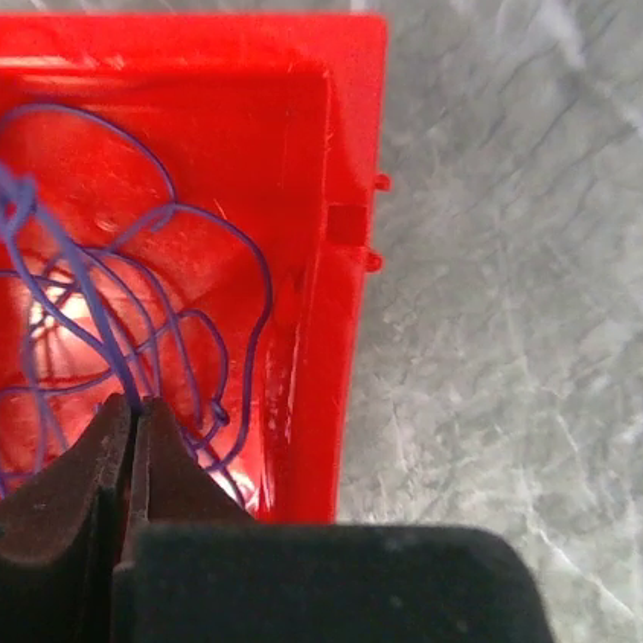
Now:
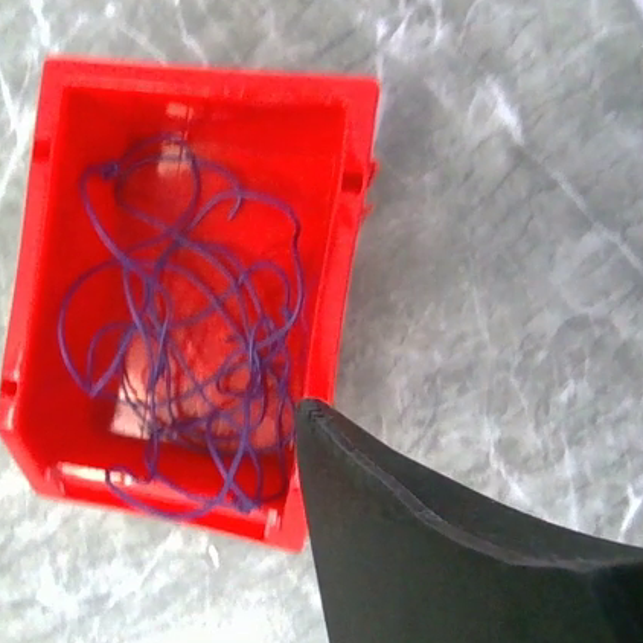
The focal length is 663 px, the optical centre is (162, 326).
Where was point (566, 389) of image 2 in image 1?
[633, 425]
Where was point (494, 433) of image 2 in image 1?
[533, 490]
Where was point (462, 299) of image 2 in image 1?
[488, 313]
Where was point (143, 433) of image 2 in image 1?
hidden
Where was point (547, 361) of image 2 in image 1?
[609, 390]
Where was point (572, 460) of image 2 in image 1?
[637, 515]
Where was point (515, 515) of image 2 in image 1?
on the gripper
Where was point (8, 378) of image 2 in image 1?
out of view
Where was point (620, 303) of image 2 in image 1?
out of view
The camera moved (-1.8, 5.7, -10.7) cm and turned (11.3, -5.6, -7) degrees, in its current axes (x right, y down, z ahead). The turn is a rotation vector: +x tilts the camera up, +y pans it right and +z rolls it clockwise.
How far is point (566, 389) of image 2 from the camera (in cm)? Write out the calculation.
Match in image 1: (633, 425)
Lens distortion: small
Corrected for the turn = (633, 425) rotated by (-11.3, 5.6, 7) degrees = (746, 650)
Shift in y = 650 - 389 = 261 px
Pixels from centre = 650 - 326 = 324 px
Depth = (focal length × move down - pixels from centre × move ahead) / shift = (663 × 5.7 - 324 × (-10.7)) / 261 = (3779.1 - (-3466.8)) / 261 = 7245.9 / 261 = 27.8 cm
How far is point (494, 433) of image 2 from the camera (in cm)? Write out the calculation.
Match in image 1: (533, 490)
Lens distortion: small
Corrected for the turn = (533, 490) rotated by (-11.3, 5.6, 7) degrees = (624, 711)
Shift in y = 711 - 433 = 278 px
Pixels from centre = 711 - 326 = 385 px
Depth = (focal length × move down - pixels from centre × move ahead) / shift = (663 × 5.7 - 385 × (-10.7)) / 278 = (3779.1 - (-4119.5)) / 278 = 7898.6 / 278 = 28.4 cm
